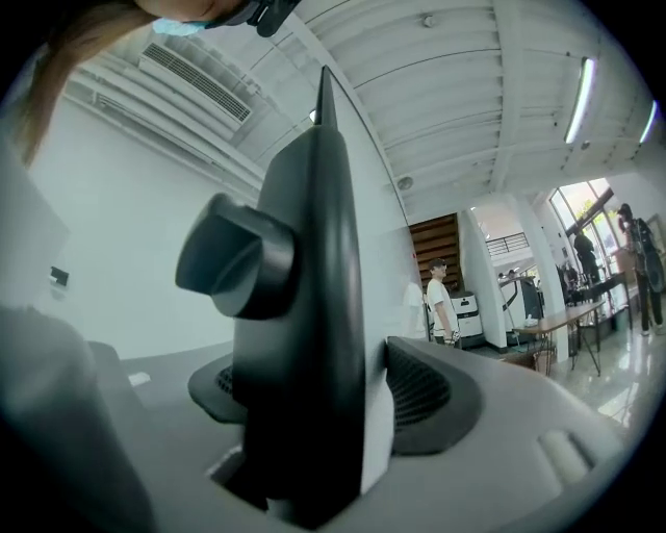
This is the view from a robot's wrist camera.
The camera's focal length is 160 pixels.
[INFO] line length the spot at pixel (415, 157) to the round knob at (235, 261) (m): 2.21
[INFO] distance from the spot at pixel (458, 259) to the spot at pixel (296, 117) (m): 3.66
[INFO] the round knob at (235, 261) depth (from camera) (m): 0.06
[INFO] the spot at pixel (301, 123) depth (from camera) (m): 1.22
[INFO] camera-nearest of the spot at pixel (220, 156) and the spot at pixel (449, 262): spot at pixel (220, 156)
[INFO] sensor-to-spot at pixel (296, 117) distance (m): 1.14
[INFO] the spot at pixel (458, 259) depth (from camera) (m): 2.75
